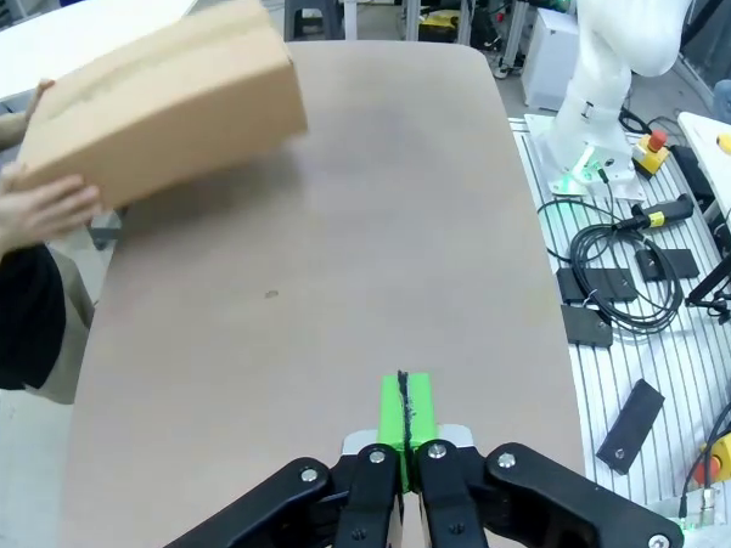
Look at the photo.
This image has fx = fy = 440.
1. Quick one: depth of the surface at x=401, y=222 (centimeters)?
57.8
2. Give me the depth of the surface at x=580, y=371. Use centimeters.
62.4
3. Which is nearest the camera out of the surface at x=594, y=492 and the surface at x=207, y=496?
surface at x=594, y=492
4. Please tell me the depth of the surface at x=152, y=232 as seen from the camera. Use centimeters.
57.1
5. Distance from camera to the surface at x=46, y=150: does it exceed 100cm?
no
